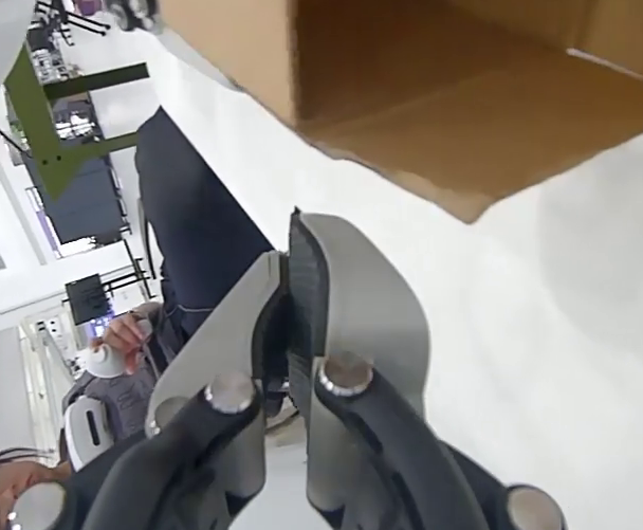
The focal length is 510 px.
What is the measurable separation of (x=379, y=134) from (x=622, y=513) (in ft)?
0.548

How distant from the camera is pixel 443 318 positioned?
0.777 feet

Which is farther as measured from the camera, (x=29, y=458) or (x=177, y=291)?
(x=29, y=458)

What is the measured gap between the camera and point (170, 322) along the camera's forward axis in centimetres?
92.2

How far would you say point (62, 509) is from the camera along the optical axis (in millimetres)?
66

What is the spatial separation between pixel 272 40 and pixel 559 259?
11.4 centimetres

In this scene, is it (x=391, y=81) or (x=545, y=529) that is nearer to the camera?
(x=545, y=529)

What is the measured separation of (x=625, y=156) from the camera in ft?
0.409

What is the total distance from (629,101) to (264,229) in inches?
13.77

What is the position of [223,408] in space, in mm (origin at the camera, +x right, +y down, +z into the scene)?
(-16, 22, 78)

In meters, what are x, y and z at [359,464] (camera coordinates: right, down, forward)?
(0.005, 0.032, 0.081)

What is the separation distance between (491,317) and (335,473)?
0.135 meters

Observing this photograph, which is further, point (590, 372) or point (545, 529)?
point (590, 372)

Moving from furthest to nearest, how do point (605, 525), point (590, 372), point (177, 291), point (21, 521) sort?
point (177, 291), point (605, 525), point (590, 372), point (21, 521)

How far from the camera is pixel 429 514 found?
0.211 ft

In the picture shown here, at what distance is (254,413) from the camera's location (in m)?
0.079

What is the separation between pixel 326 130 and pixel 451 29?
0.063 meters

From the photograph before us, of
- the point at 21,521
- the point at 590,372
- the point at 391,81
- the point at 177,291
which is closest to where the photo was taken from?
the point at 21,521

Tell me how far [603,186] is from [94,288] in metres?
6.751

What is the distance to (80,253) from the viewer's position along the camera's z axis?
20.414 feet

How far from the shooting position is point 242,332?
0.097 m

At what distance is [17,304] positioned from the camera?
6.057m

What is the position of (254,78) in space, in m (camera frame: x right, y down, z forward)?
(-0.015, -0.040, 0.104)
